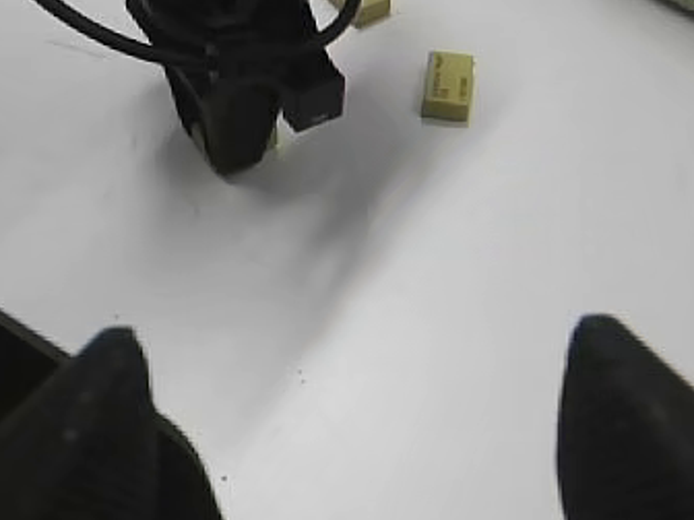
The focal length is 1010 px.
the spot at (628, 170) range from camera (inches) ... 17.1
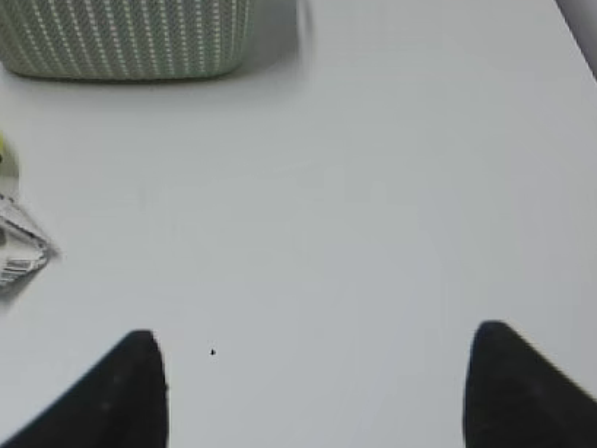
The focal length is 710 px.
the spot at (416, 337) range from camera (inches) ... 15.0
